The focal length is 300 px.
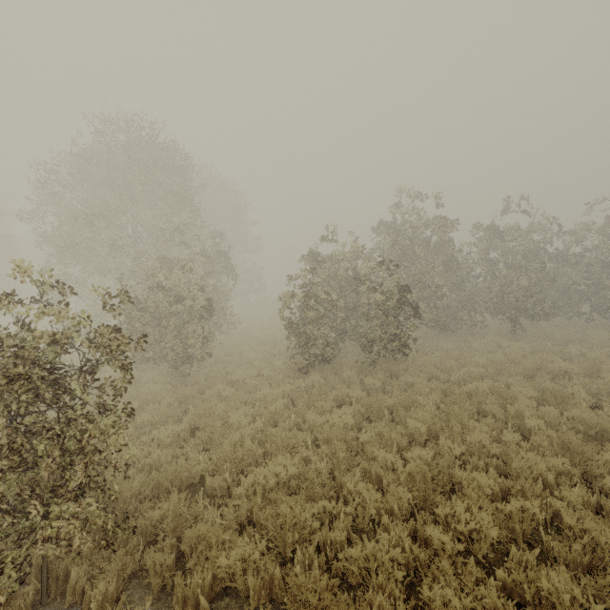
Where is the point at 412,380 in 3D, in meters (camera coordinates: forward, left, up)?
(10.13, -3.56, -2.52)

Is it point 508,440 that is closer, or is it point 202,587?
point 202,587

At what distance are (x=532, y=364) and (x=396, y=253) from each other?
7.10m

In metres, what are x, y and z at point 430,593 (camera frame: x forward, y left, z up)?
(3.29, -1.35, -3.11)

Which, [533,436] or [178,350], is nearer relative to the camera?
[533,436]

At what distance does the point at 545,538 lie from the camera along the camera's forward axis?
13.8ft

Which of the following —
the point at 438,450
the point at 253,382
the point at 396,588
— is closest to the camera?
the point at 396,588

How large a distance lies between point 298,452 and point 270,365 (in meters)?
5.95

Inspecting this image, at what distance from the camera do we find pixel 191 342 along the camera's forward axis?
34.9 feet

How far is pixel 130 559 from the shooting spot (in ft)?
13.5

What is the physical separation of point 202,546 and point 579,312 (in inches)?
817

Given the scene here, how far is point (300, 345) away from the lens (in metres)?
11.5

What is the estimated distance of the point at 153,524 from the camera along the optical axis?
15.9 feet

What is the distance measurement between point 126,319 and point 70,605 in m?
8.55

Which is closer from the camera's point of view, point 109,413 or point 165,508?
point 109,413

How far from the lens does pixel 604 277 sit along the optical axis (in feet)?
51.0

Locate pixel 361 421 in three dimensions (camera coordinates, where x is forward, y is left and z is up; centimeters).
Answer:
(792, -147, -303)

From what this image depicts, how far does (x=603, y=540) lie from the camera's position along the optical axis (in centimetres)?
377

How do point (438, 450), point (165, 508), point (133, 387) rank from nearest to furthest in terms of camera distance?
point (165, 508) < point (438, 450) < point (133, 387)

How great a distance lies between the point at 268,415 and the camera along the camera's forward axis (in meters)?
7.91

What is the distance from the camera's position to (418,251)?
1373cm

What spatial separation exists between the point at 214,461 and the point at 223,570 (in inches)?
99.4

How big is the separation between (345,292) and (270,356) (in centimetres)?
519
